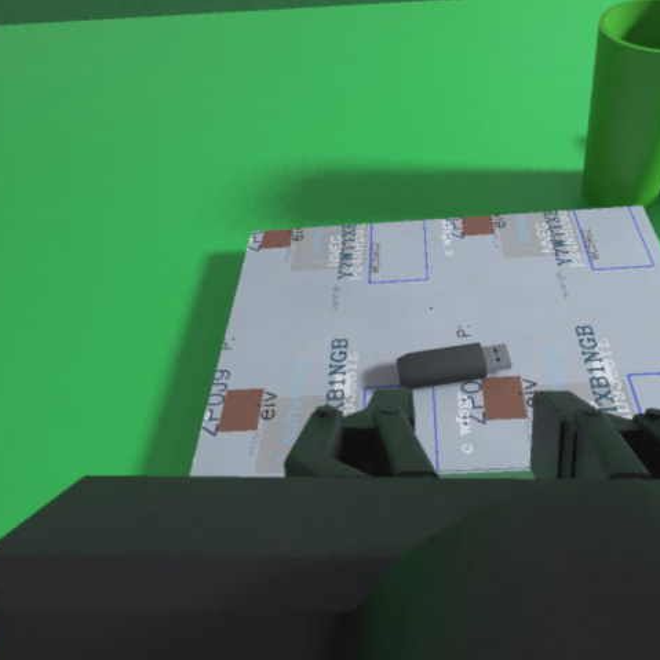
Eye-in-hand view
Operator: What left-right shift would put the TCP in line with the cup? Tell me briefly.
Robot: 106 millimeters right, more or less.
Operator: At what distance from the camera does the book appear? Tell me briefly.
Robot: Depth: 285 millimeters.
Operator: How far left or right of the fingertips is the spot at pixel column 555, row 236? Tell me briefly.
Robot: Something like 70 millimeters right.
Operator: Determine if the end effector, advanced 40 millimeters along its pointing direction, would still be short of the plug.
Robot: yes
